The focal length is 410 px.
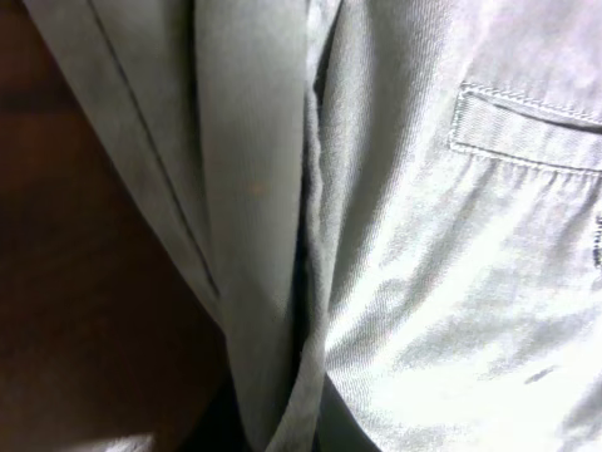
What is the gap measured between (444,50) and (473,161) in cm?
3.9

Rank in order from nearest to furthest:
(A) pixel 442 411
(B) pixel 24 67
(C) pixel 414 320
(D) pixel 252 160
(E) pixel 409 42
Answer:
(B) pixel 24 67, (D) pixel 252 160, (E) pixel 409 42, (C) pixel 414 320, (A) pixel 442 411

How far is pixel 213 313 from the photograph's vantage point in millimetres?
90

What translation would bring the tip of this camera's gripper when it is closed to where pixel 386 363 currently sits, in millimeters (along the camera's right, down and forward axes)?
(35, 11, 40)

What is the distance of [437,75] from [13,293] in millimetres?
119

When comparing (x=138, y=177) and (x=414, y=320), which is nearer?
(x=138, y=177)

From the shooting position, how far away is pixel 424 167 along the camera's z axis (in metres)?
0.13

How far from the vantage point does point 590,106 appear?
0.554ft

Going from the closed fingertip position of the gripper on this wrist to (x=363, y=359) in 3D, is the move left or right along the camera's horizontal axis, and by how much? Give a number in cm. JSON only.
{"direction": "right", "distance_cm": 2.6}

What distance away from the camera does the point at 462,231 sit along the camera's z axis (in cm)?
14.5

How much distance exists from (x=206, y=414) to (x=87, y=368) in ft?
0.10

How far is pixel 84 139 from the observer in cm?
7.0

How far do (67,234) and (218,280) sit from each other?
0.03 meters

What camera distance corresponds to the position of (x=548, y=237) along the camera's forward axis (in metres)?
0.17

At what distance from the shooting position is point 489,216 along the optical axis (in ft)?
0.50

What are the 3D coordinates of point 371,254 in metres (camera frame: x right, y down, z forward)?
(0.021, 0.008, 0.122)

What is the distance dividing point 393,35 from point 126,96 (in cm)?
7.5

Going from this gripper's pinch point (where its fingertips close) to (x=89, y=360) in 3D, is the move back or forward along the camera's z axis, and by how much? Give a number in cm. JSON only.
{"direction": "back", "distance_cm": 1.7}

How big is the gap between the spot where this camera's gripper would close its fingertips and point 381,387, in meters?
0.06

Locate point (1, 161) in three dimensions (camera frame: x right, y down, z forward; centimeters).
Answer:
(-4.9, -1.1, 6.3)

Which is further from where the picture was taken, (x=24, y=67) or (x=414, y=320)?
(x=414, y=320)

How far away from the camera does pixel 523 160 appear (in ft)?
0.51

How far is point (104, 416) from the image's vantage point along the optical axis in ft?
0.27

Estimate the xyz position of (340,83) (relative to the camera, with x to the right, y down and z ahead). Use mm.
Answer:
(10, -37, 107)

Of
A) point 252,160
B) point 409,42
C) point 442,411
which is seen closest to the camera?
point 252,160

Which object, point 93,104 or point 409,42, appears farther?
point 409,42

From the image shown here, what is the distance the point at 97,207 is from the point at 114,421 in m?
0.04
